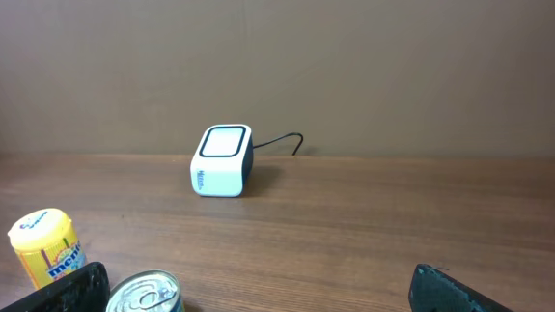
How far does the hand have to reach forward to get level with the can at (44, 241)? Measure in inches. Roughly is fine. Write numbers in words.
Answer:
seven inches
